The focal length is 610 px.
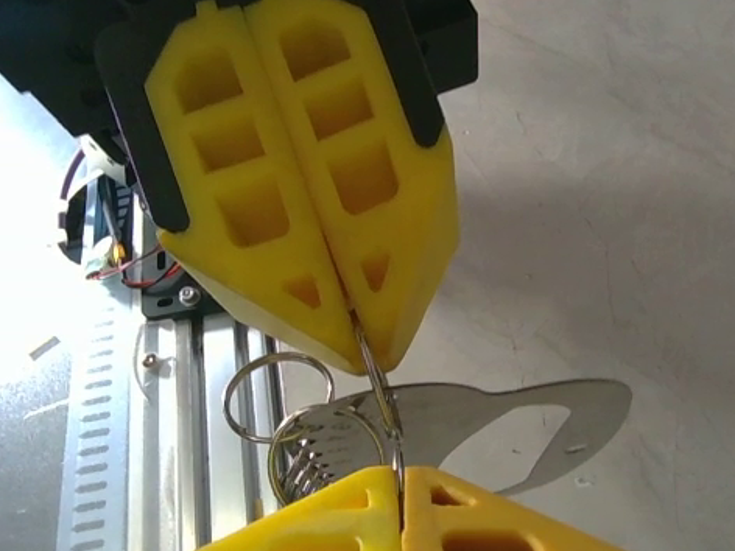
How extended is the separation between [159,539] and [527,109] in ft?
1.314

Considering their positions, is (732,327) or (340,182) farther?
(732,327)

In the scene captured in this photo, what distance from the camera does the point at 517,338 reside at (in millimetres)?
390

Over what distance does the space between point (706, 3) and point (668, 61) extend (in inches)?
3.51

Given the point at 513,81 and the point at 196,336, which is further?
the point at 513,81

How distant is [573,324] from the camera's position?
0.391m

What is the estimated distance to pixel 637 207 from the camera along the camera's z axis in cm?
43.1

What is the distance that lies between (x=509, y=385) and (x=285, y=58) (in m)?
0.309

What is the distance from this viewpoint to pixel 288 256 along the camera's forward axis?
99 mm

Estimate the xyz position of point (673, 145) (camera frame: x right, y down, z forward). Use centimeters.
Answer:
(23.4, -9.9, 45.6)

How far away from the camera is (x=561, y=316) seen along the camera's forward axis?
1.294 ft

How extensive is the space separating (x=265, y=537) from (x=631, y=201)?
42.4cm

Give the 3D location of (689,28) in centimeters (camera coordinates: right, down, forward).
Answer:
(28.1, -21.6, 51.9)

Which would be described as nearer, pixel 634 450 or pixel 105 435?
pixel 634 450

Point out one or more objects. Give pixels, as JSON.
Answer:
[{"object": "dangling key", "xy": [385, 405]}, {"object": "keyring", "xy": [274, 399]}]

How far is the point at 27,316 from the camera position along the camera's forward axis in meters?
0.433

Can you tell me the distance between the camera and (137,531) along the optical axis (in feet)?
1.159

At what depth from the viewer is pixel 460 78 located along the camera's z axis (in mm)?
163
